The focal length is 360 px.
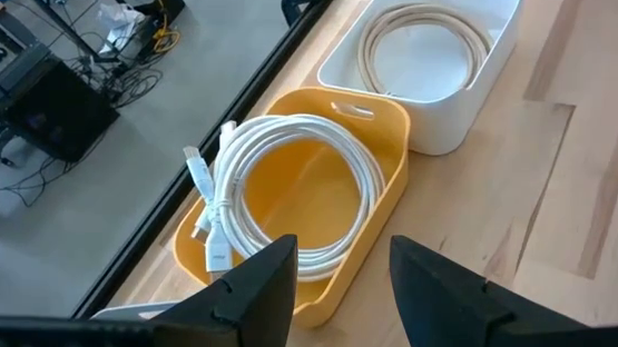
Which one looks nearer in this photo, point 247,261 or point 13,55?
point 247,261

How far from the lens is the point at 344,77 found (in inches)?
15.11

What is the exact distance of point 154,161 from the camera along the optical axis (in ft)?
6.550

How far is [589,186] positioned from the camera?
0.938 ft

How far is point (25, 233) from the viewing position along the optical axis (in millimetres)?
2082

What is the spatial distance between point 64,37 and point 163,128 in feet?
4.640

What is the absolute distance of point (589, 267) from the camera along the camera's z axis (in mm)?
256

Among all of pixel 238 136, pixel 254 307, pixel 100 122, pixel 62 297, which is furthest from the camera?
pixel 100 122

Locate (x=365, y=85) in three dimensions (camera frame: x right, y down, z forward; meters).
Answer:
(0.057, -0.089, 0.368)

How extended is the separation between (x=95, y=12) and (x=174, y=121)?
1661 millimetres

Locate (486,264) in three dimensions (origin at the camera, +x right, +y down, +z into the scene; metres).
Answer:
(0.139, 0.071, 0.282)

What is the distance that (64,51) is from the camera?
8.734 feet

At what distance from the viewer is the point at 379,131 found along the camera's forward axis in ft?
1.108

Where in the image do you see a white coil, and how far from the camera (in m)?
(298,195), 0.390 m

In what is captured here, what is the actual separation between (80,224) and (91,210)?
0.090 metres

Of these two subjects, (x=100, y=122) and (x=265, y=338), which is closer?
(x=265, y=338)

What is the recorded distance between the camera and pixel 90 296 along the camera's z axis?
403 mm

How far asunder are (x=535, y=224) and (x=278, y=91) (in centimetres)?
34.6
